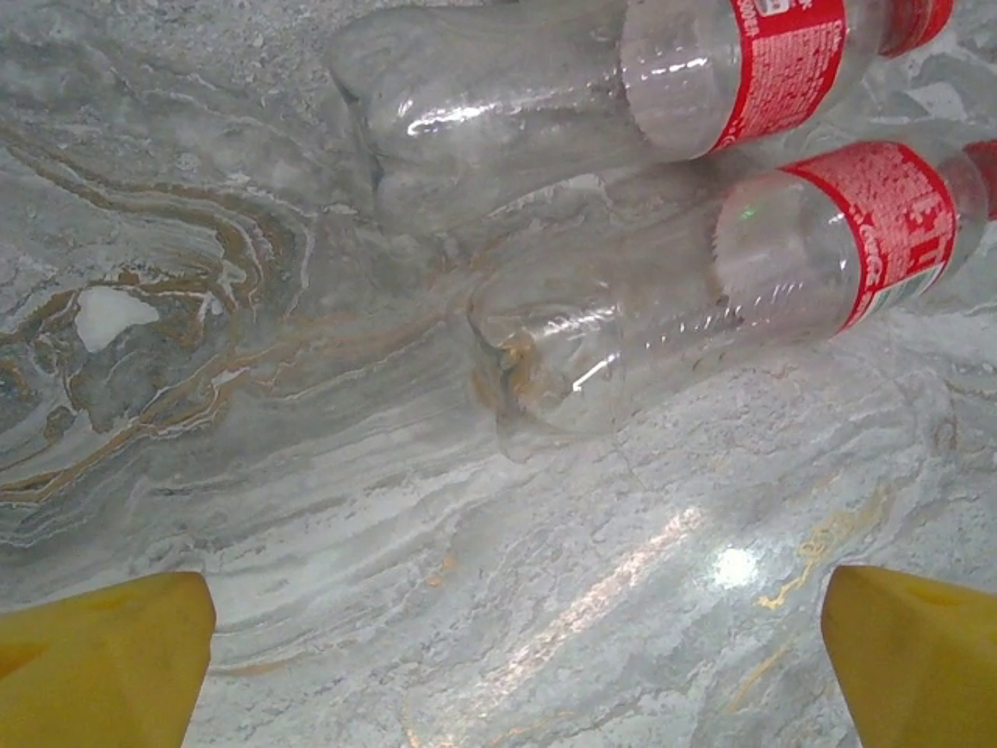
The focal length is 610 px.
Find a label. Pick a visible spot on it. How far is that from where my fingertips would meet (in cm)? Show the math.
Where the fingertips would meet: at (514, 605), depth ≈ 9.3 cm
Label: at (894, 201), depth ≈ 19.0 cm
Forward = object depth − fingertip depth = 19.0 − 9.3 = 9.7 cm
Right of the fingertips ≈ 12.1 cm
Down from the fingertips ≈ -8.9 cm
Total distance = √(forward² + right² + down²) = √(9.7² + 12.1² + (-8.9)²) = 17.9 cm
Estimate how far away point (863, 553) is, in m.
0.245
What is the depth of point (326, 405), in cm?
19.4
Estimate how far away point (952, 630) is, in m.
0.068
